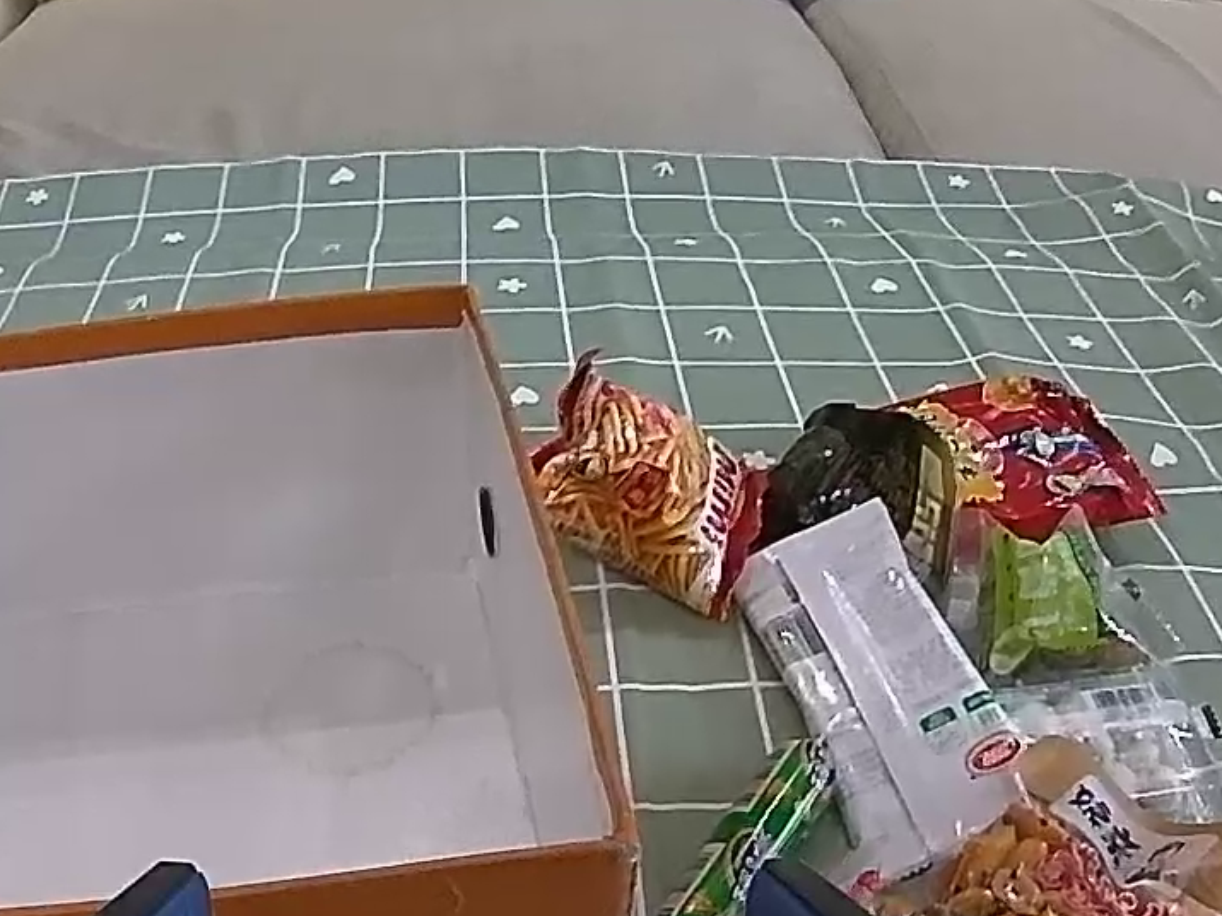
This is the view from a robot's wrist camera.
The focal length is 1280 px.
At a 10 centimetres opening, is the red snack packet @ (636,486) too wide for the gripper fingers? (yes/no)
No.
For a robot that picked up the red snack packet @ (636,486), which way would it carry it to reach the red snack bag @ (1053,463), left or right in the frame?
right
